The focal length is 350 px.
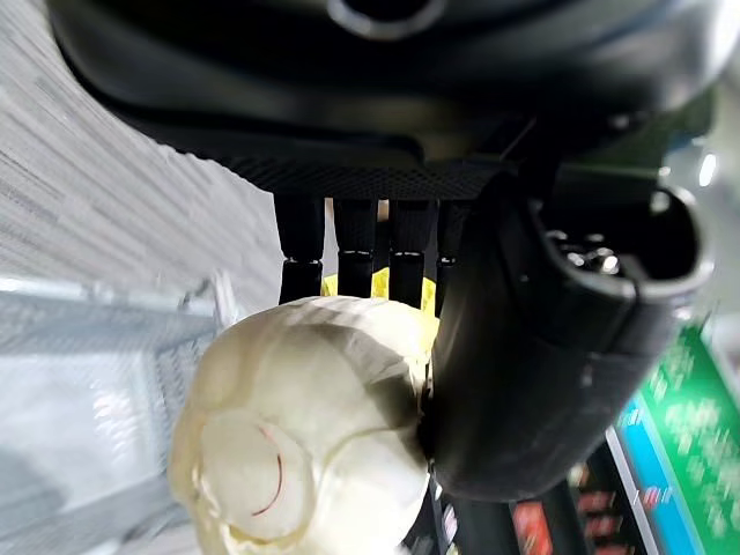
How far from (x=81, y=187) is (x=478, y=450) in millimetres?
1204

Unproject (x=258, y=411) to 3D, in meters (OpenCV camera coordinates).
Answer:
(-0.031, 0.028, 0.084)

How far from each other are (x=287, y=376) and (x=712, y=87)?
0.093 m

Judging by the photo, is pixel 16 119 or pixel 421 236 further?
pixel 16 119

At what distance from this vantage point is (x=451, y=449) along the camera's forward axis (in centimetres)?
7.6

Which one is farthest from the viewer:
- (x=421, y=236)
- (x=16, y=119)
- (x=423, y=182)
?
(x=16, y=119)

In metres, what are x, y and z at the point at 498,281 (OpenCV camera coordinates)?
(0.017, -0.002, 0.054)

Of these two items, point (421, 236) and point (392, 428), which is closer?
point (392, 428)

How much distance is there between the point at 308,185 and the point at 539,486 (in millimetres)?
81

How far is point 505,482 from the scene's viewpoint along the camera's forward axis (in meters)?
0.073

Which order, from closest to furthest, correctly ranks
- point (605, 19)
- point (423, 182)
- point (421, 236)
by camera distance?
point (605, 19) < point (423, 182) < point (421, 236)

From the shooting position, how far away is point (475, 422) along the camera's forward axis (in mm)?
67

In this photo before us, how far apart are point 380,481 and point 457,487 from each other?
0.018m

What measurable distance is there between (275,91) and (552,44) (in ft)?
0.120

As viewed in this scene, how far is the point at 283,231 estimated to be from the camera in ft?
0.441

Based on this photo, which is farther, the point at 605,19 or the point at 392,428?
the point at 392,428

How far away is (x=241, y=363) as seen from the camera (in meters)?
0.090

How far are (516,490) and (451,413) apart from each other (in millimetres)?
21

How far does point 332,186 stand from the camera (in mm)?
79

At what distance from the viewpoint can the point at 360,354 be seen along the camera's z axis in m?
0.085

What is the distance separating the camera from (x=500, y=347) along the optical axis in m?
0.056

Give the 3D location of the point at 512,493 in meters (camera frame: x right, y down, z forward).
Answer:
(0.026, 0.042, 0.074)

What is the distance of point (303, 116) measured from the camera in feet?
0.177
